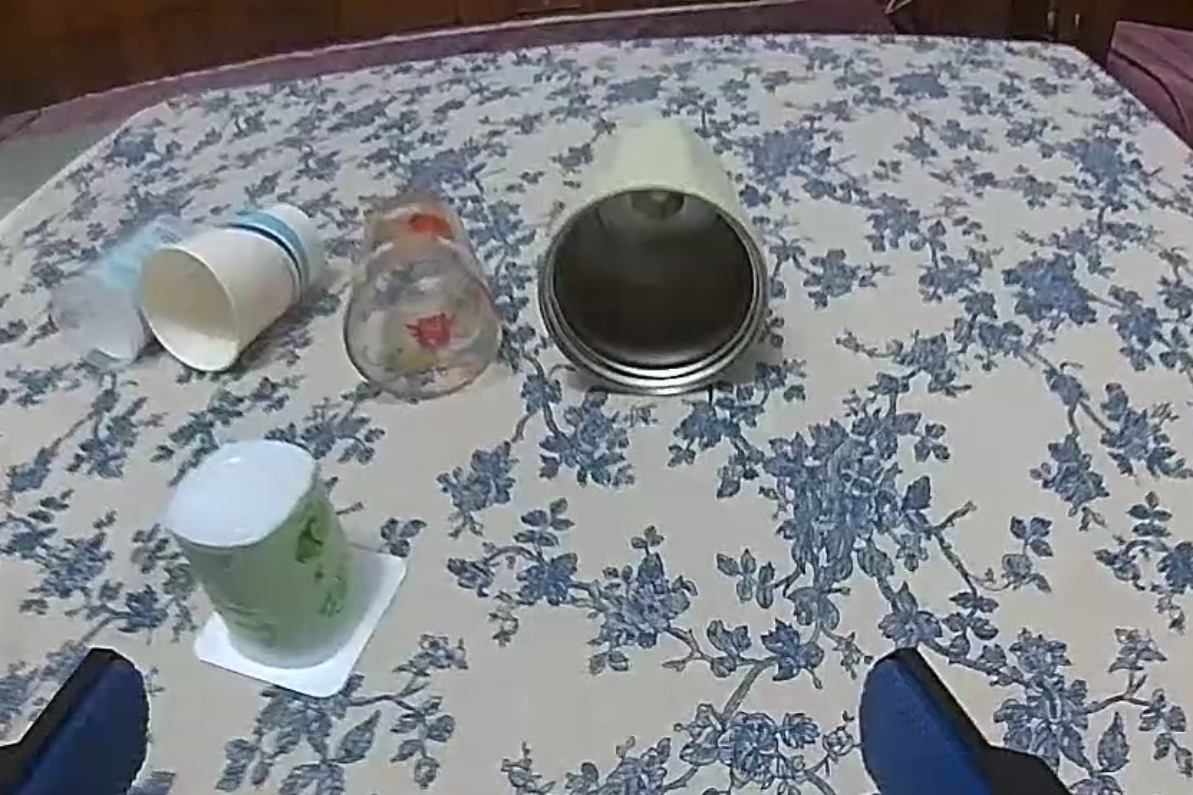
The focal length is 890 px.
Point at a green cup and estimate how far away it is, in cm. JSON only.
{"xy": [257, 525], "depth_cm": 25.1}
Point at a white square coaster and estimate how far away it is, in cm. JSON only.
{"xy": [376, 571], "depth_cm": 31.1}
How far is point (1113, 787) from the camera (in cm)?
19.2
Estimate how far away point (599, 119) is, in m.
0.627
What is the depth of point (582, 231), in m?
0.338
